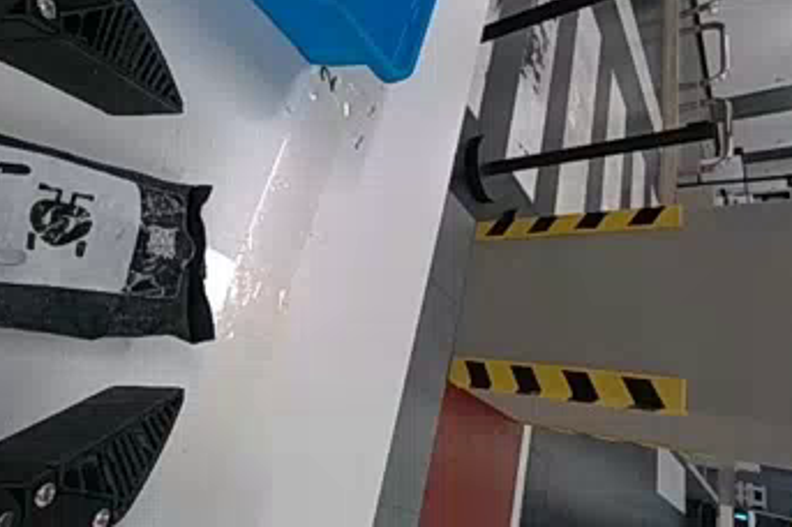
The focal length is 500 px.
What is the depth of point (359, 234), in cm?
41.1
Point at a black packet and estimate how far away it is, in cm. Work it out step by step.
Pixel: (75, 243)
Edges: (64, 333), (87, 159)
Apparent size = √((87 - 64)² + (333 - 159)²) = 176 px
Real size ≈ 7.8 cm
Distance = focal length × real size / apparent size = 500 × 7.8 / 176 = 22.2 cm
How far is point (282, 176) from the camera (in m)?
0.35
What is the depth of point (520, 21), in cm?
160.6
